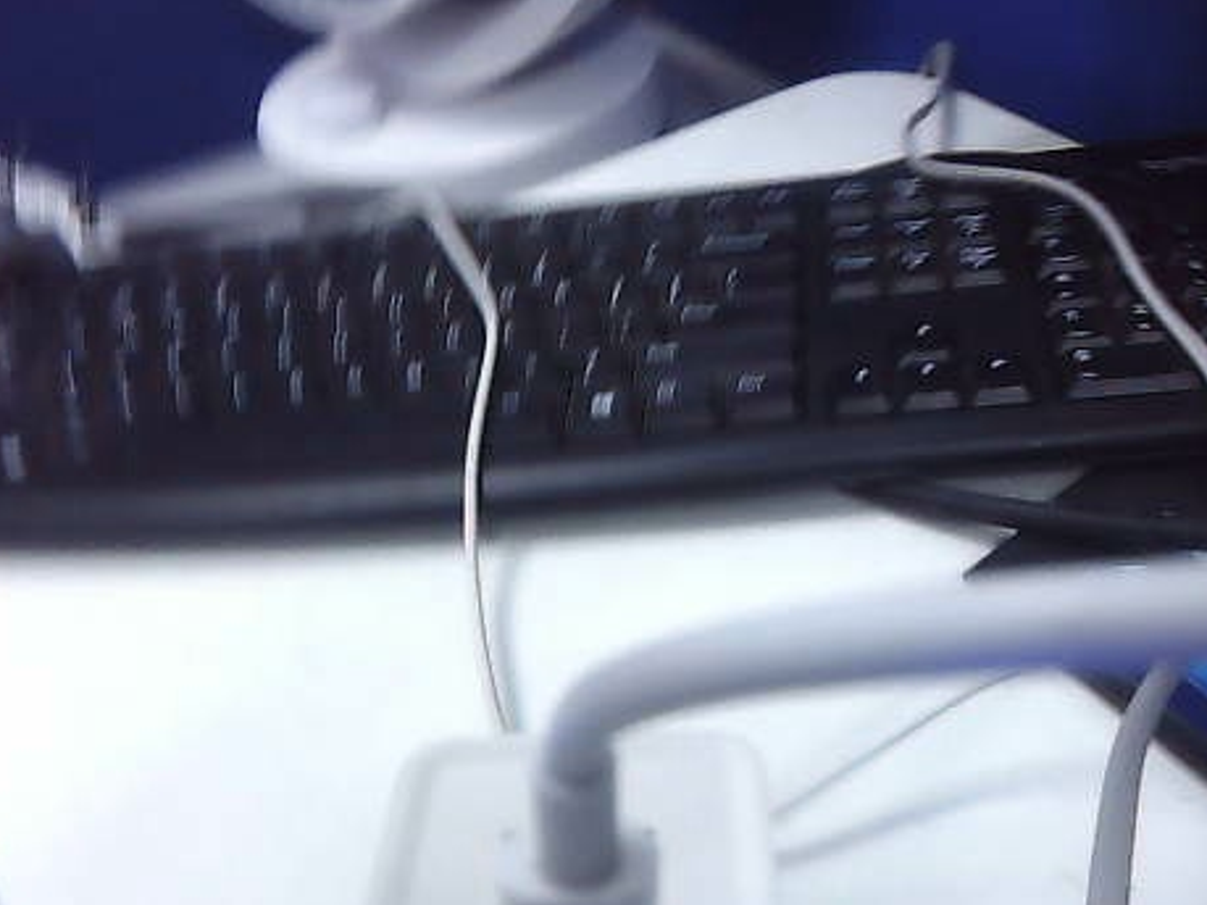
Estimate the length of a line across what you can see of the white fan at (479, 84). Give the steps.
Physical size ≈ 19.8 cm
Opposite edges: (272, 84), (658, 84)
Size in pixels = 658 − 272 = 386 px
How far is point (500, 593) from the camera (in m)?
0.342
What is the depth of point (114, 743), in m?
0.323
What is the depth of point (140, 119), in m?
0.622
